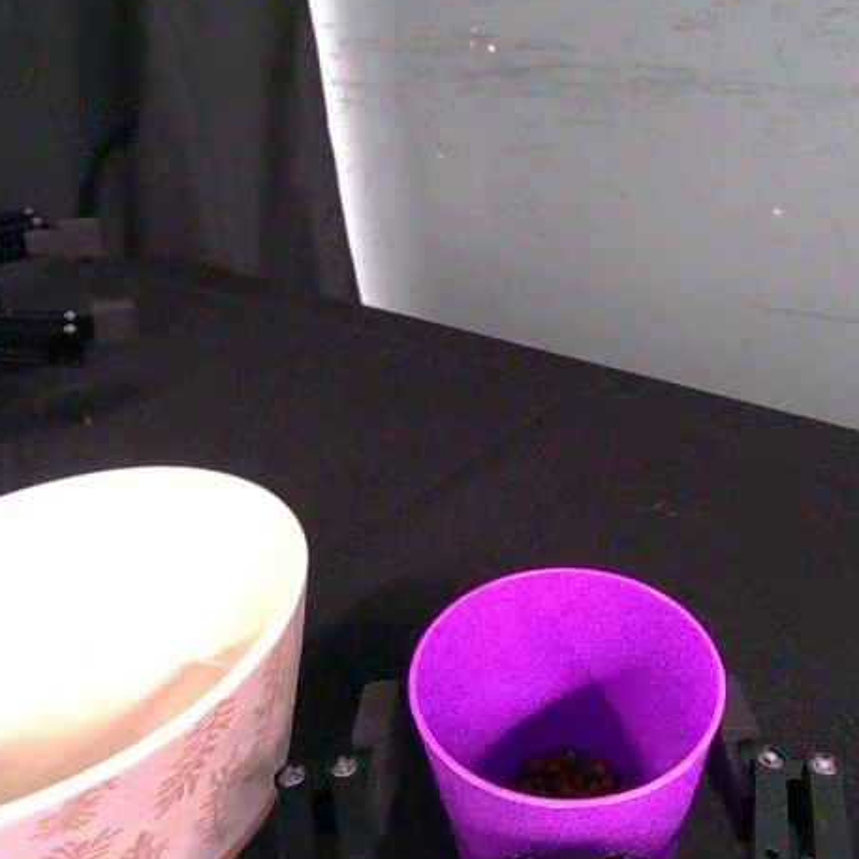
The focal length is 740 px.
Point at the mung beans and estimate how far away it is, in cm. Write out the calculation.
Location: (566, 773)
Edge pixels: (523, 774), (615, 774)
Apparent size = 615 - 523 = 92 px
True size: about 2.1 cm
Distance = focal length * true size / apparent size = 740 * 2.1 / 92 = 16.9 cm
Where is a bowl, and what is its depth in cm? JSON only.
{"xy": [104, 617], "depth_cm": 25.1}
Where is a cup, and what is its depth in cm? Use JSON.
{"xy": [566, 702], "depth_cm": 17.0}
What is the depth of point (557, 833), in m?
0.12
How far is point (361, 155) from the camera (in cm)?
96.6
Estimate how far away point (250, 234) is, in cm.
91.1
